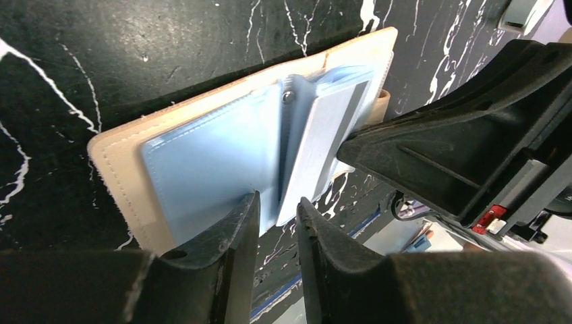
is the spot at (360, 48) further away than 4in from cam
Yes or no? Yes
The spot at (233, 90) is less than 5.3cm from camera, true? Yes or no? No
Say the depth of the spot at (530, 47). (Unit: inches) Approx. 6.1in
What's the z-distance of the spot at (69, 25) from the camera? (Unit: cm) Approx. 7.0cm
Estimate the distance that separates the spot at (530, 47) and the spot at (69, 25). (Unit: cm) Approx. 20.7cm
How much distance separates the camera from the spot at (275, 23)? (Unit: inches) Approx. 4.4in
